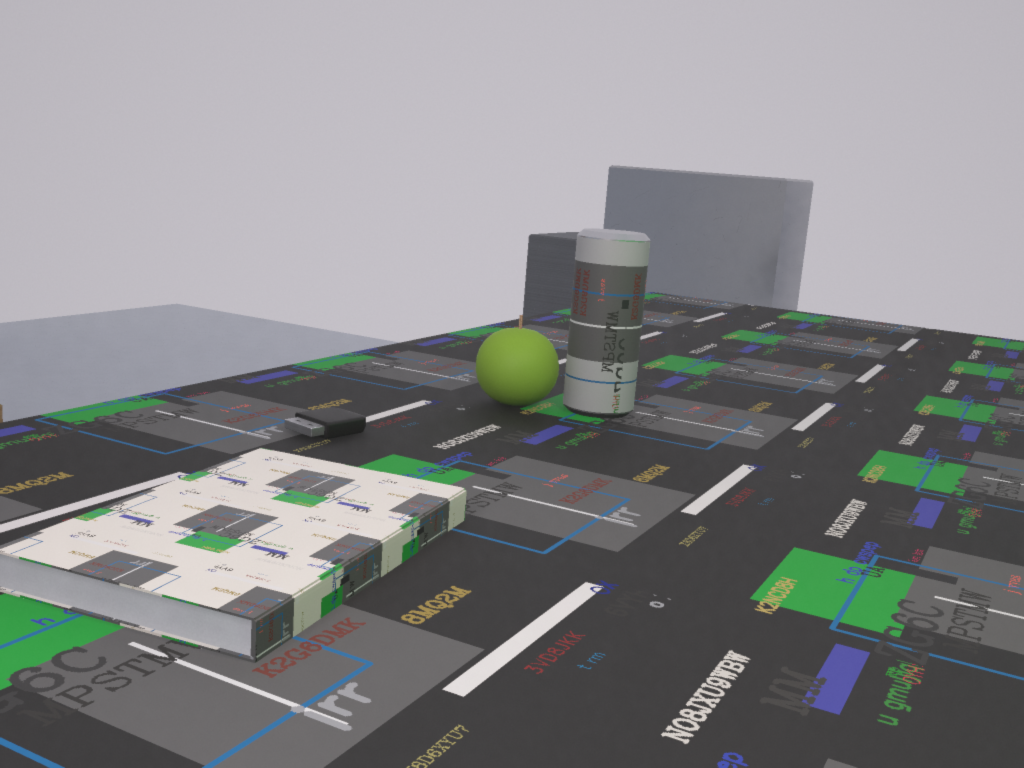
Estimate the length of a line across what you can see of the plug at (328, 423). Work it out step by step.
True span ≈ 5.0 cm
Edge pixels: (285, 423), (365, 423)
Span in pixels = 365 − 285 = 80 px
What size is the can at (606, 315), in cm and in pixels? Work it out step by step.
True span ≈ 13.5 cm
Edge pixels: (597, 417), (614, 230)
Span in pixels = √((614 − 597)² + (417 − 230)²) = 188 px
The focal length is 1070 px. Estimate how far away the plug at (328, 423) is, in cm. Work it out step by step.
Distance = focal length × true span / span in pixels = 1070 × 5.0 / 80 = 66.9 cm
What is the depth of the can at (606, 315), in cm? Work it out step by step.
Distance = focal length × true span / span in pixels = 1070 × 13.5 / 188 = 76.8 cm
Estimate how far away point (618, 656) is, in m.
0.402
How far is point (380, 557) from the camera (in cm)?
45.5
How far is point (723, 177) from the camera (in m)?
1.866
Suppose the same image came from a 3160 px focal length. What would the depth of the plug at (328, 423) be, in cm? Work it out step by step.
Distance = focal length × true span / span in pixels = 3160 × 5.0 / 80 = 197.5 cm
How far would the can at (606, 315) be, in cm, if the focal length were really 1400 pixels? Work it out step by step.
Distance = focal length × true span / span in pixels = 1400 × 13.5 / 188 = 100.5 cm
